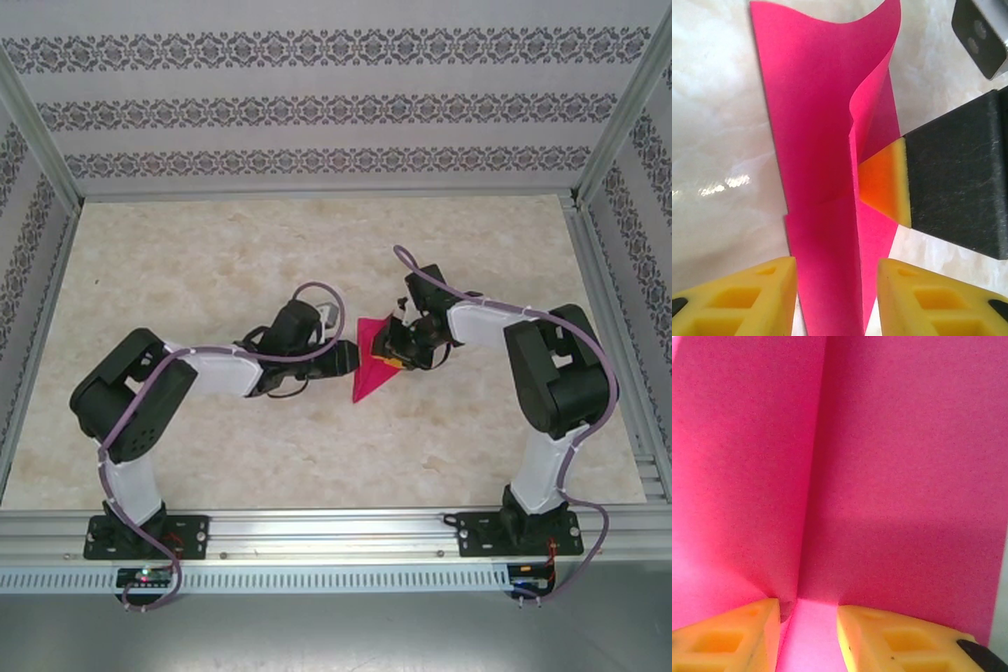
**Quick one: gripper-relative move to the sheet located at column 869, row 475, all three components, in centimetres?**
Right 1.4 centimetres / up 4.8 centimetres / forward 0.0 centimetres.

